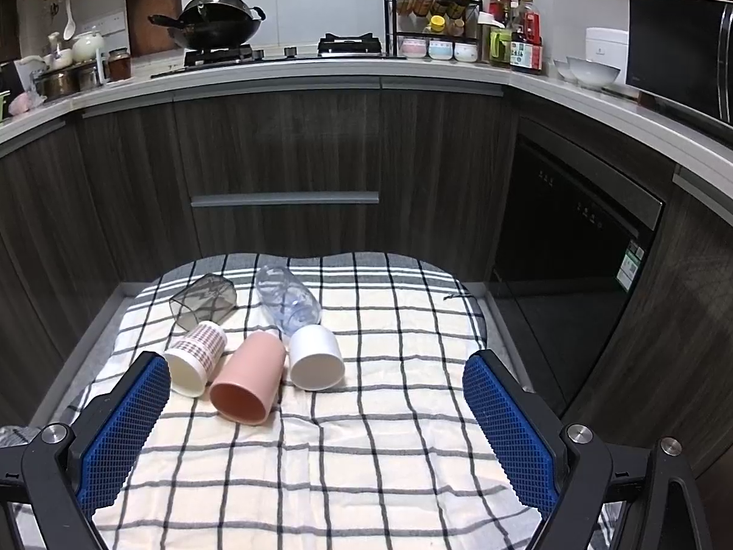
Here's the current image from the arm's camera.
Operator: If you crop this photo from the top edge downward, is the pink cup at x=250, y=382 the last of the two to be cut away, compared with the wok?
Robot: yes
Operator: Which half of the picture would contain the wok, left or right, after a flip that keeps the top and bottom edges where they are?
Robot: right
Operator: Which would a vertical shutter slit moving right-to-left across the frame expose last, the dotted paper cup at x=196, y=358 or the white cup at x=315, y=358?
Robot: the dotted paper cup
Operator: If the photo were rotated a quarter turn clockwise, would the pink cup at x=250, y=382 end up nearer the bottom or top?
Robot: top
Operator: Which way, left or right in the camera's view, would the dotted paper cup at x=196, y=358 move if kicked on the side turned toward the white cup at x=315, y=358?
Robot: left
Operator: If depth keying removed only the more distant of the pink cup at x=250, y=382 and the wok, would the wok stay in the picture?
Robot: no
